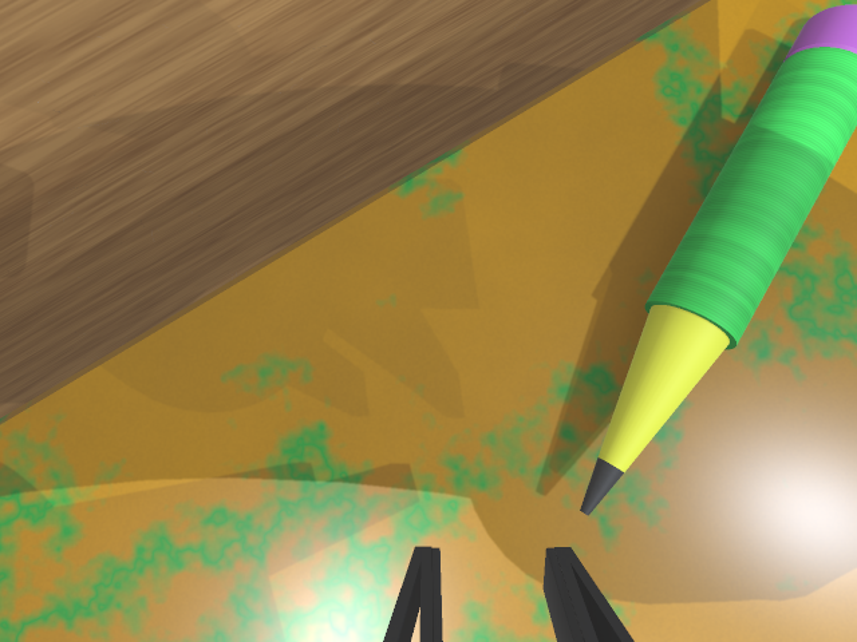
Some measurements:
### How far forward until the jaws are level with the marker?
~3.6 centimeters.

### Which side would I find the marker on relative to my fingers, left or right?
Right.

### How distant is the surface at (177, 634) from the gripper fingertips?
~7.6 centimeters.

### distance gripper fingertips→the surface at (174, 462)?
~7.5 centimeters.

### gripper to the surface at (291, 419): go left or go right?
Left.

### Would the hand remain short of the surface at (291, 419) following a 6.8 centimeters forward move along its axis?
No.

